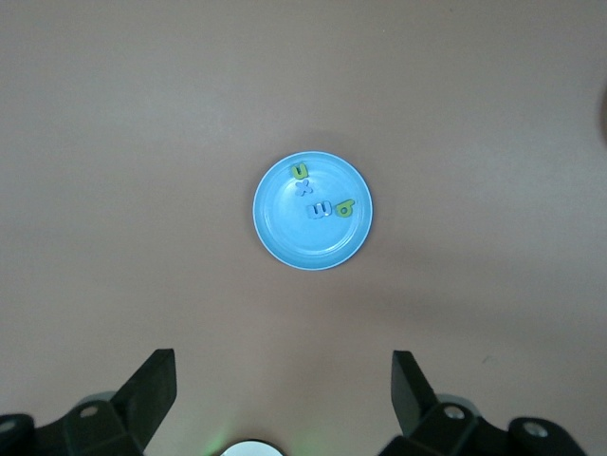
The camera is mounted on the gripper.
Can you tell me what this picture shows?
A round blue plate holding a few small green and blue letter-shaped pieces sits on a plain greyish-beige surface, with two black gripper fingers at the bottom of the view.
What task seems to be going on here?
Possibly picking up or sorting small letters
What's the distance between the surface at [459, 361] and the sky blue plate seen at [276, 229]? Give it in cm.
~41.5 centimeters.
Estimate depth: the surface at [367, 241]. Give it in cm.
~64.6 centimeters.
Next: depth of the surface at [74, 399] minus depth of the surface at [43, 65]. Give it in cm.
~9.5 centimeters.
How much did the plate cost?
The photo doesn't show what the plate cost, so I can't tell.
